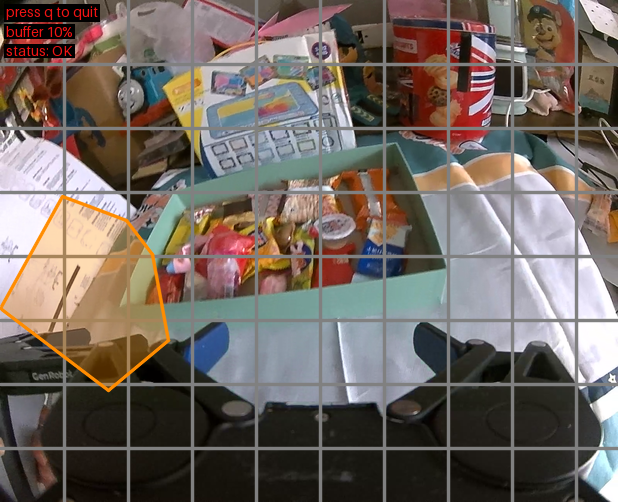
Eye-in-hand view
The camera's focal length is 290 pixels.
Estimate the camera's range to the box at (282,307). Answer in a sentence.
The z-distance from the camera to the box at (282,307) is 10.8 inches.
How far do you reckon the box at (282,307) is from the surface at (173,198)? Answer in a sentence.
The vector from the box at (282,307) to the surface at (173,198) has a length of 12.2 inches.
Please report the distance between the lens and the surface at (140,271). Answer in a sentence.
The camera is separated from the surface at (140,271) by 13.6 inches.
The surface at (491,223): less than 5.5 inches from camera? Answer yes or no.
no
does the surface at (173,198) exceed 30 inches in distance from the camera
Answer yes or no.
no
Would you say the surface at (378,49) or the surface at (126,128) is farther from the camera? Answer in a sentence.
Comparing the surface at (126,128) and the surface at (378,49), the more distant object is the surface at (378,49).
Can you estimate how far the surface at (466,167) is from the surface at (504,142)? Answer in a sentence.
The estimated distance from the surface at (466,167) to the surface at (504,142) is 5.6 inches.
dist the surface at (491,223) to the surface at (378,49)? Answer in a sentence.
Between the surface at (491,223) and the surface at (378,49), the distance is 29.4 inches.
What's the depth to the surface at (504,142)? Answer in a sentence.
The surface at (504,142) lies at roughly 17.1 inches from the camera.
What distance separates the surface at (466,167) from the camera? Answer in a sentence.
Measured from the camera, the surface at (466,167) is 15.8 inches away.
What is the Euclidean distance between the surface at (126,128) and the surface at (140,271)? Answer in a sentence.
The distance from the surface at (126,128) to the surface at (140,271) is 19.9 inches.
